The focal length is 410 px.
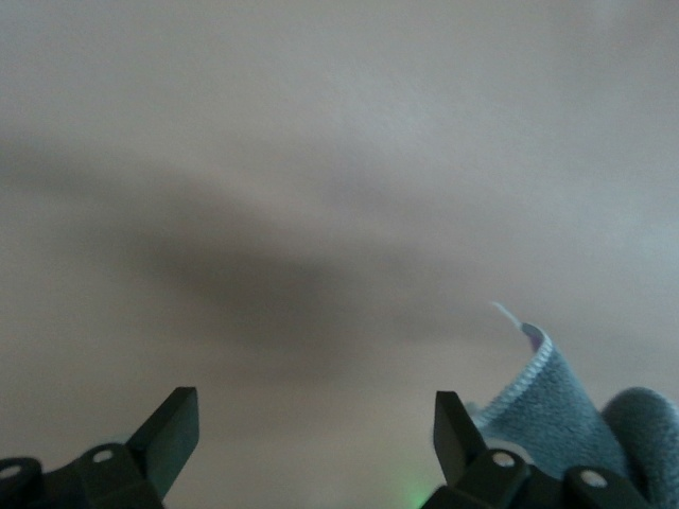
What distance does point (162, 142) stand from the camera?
0.341 m

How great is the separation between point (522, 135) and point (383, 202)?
0.601 ft

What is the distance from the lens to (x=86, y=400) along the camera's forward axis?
0.406 m

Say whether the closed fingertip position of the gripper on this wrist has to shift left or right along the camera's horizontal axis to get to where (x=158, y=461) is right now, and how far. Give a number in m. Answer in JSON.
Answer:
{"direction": "left", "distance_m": 0.044}

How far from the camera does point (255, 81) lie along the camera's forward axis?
1.140ft

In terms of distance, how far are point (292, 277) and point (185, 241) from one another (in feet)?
0.372

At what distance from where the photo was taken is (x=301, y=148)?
384 millimetres

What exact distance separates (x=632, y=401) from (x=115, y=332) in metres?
0.414

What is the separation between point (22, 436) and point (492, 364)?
0.573 m

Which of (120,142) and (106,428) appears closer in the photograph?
(120,142)

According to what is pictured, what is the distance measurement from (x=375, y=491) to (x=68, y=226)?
553 millimetres

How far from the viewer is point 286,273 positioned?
16.93 inches

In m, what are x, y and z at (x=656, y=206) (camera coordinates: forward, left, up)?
(0.600, -0.461, 0.078)

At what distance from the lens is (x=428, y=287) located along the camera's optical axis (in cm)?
50.6

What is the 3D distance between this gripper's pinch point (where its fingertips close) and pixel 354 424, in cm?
42.1

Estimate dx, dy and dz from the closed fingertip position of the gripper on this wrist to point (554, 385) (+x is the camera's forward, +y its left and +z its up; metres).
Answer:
(0.062, -0.127, -0.008)

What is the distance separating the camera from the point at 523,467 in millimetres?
102

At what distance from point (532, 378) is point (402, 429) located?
1.333 ft

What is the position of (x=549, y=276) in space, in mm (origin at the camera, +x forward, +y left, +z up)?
(576, -290, -24)

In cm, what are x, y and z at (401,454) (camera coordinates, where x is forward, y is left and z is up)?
(61.2, -8.8, -29.2)

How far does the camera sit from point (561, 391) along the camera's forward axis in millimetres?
225

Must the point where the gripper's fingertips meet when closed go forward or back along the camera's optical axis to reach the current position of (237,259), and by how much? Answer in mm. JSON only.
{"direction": "forward", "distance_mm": 241}

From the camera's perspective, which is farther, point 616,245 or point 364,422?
point 616,245

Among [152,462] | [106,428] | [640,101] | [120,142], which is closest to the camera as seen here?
[152,462]

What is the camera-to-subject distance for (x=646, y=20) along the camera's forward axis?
465 millimetres

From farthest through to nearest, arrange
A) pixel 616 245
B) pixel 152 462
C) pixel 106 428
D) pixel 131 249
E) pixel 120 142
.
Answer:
1. pixel 616 245
2. pixel 106 428
3. pixel 131 249
4. pixel 120 142
5. pixel 152 462

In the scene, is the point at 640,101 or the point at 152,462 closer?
the point at 152,462
